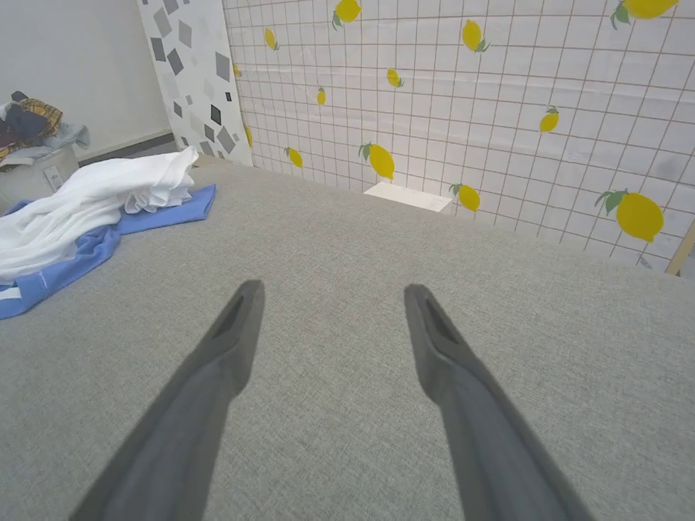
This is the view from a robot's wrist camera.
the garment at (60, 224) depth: 0.34 m.
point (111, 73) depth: 1.63 m.
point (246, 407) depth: 0.21 m.
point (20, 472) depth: 0.19 m.
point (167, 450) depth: 0.06 m.
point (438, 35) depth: 0.76 m.
